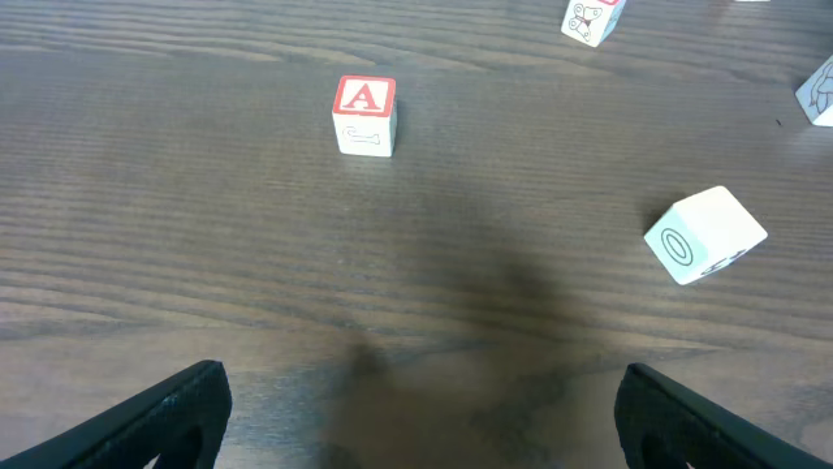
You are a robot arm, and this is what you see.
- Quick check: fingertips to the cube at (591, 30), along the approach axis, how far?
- 248 mm
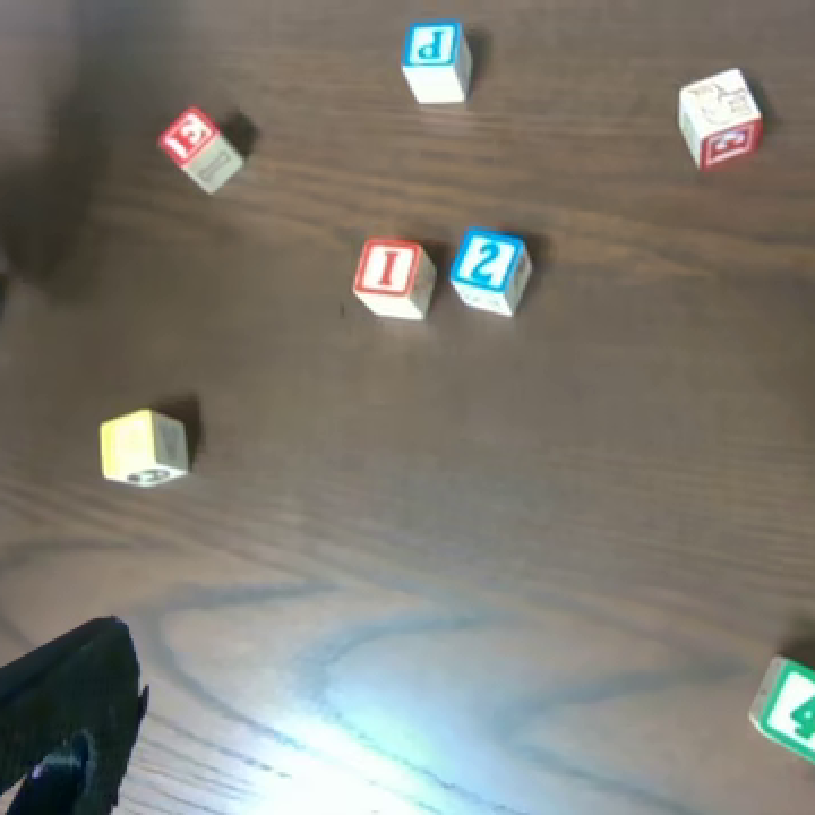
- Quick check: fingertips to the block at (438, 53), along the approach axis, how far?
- 365 mm
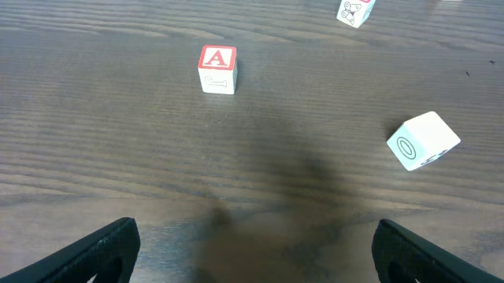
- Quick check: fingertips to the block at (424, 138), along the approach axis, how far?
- 95 mm
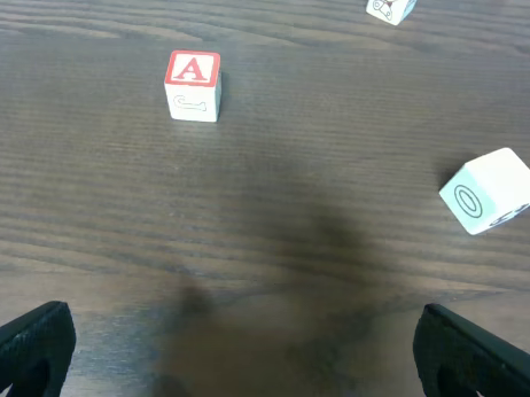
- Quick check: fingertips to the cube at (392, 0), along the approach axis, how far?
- 245 mm
